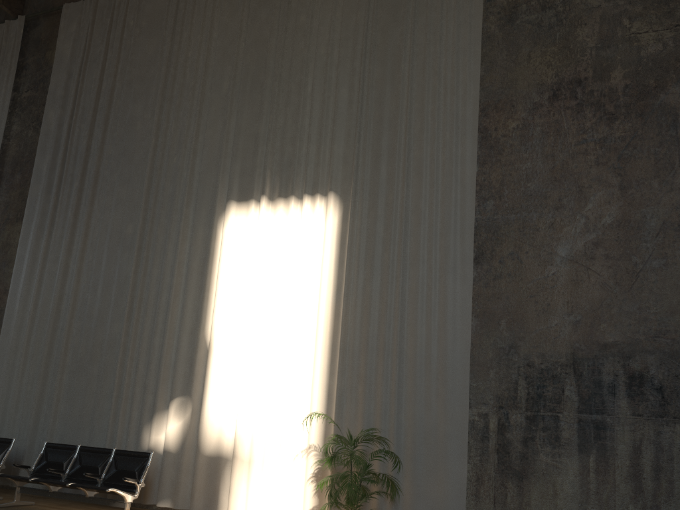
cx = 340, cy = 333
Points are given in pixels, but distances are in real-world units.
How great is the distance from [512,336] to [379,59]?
427cm

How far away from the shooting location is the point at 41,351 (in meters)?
9.34

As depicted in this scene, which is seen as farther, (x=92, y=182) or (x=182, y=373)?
(x=92, y=182)

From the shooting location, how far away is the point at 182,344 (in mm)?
8272

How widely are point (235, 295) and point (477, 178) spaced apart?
3589 millimetres

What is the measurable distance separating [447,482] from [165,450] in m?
3.87

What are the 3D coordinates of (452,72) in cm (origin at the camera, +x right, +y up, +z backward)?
(146, 339, -758)

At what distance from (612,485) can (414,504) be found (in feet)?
6.96

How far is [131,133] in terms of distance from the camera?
9.51 metres

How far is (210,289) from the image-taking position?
835cm

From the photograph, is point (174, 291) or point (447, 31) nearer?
point (447, 31)

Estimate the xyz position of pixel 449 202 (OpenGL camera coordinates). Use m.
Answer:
(1.36, 1.63, -7.25)

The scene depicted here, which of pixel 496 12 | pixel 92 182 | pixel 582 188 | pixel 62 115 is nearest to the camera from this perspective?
pixel 582 188

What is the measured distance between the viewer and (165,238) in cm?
886

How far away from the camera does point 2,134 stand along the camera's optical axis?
10764mm

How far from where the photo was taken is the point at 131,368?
8.57m

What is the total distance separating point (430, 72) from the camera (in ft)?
25.3

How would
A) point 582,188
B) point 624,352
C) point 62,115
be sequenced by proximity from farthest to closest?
point 62,115, point 582,188, point 624,352

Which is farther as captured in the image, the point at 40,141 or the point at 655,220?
the point at 40,141

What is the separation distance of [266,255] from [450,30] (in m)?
3.86

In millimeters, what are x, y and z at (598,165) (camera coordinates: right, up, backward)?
(3030, 1971, -6837)

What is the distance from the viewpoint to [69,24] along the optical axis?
10631mm

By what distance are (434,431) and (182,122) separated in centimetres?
619
